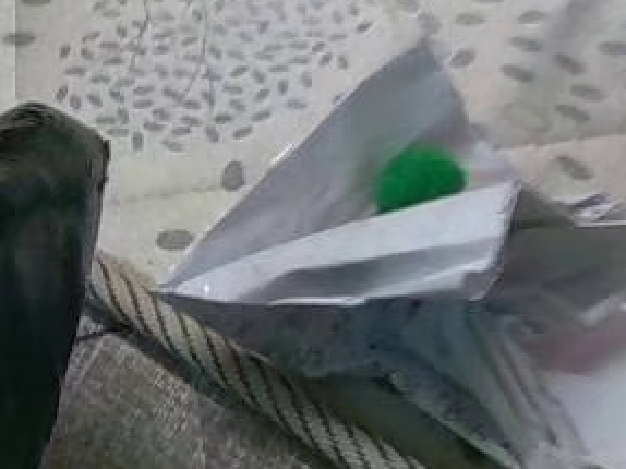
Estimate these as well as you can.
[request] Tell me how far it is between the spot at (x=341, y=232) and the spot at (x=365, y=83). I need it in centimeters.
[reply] 4.6
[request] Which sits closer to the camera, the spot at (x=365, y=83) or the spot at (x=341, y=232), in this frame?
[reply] spot at (x=341, y=232)
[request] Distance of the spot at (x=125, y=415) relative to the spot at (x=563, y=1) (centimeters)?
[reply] 16.1
